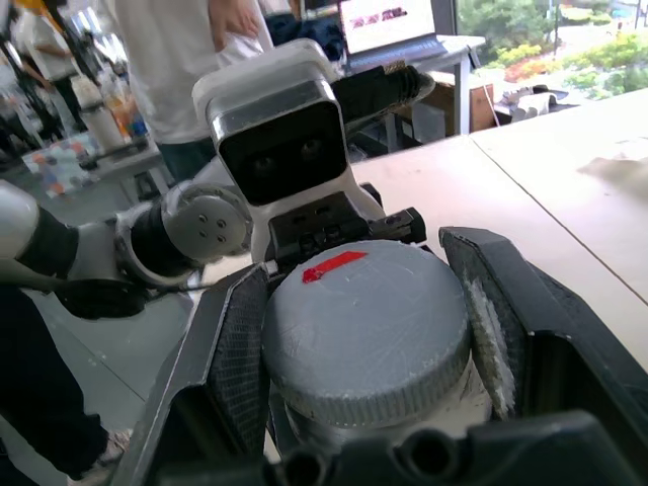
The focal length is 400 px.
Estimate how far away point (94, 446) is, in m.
1.028
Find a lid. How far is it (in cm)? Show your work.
Pixel: (369, 329)
Edge pixels: (263, 334), (470, 334)
Span in the image = 470 - 263 = 207 px
Physical span ≈ 4.3 cm
Depth = focal length × physical span / span in the image = 400 × 4.3 / 207 = 8.3 cm
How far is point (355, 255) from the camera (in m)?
0.106
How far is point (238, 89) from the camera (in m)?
0.130
